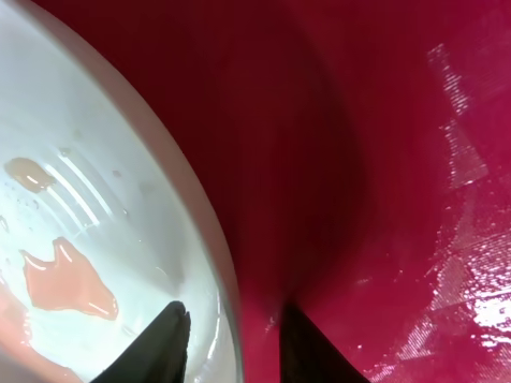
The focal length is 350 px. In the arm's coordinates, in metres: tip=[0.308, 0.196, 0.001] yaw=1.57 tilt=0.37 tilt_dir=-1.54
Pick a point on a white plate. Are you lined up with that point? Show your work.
White plate: at (9, 94)
Spot straight below the gripper: (234, 311)
Offset right in the picture: about -0.073 m
Offset up in the picture: about 0.054 m
Picture right, in the arm's axes = (cos(yaw), sin(yaw)) = (cos(1.57), sin(1.57)) = (0.001, 1.000)
Picture up, in the arm's axes = (-sin(yaw), cos(yaw)) = (-1.000, 0.001)
Move = offset right * picture right + offset up * picture up = -0.073 * (0.001, 1.000) + 0.054 * (-1.000, 0.001) = (-0.054, -0.073) m
Goal = tip + move = (0.308, 0.196) + (-0.054, -0.073) = (0.254, 0.123) m
Length of the move = sqrt((-0.054)^2 + (-0.073)^2) = 0.091 m
Lined up (within 0.02 m)? 0.091 >= 0.02, so no
